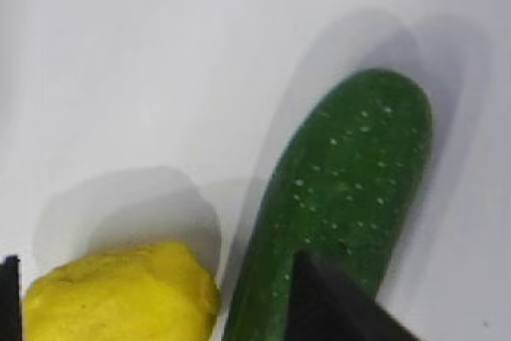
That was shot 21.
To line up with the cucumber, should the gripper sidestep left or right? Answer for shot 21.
right
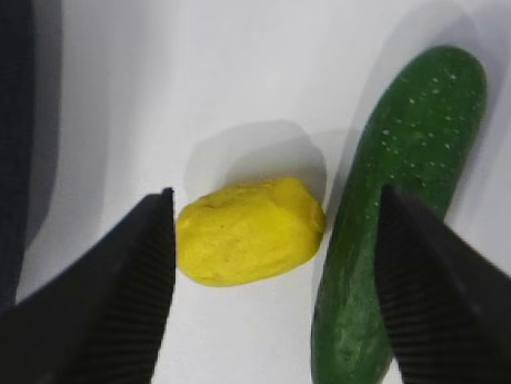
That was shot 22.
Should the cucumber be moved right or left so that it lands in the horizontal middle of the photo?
left
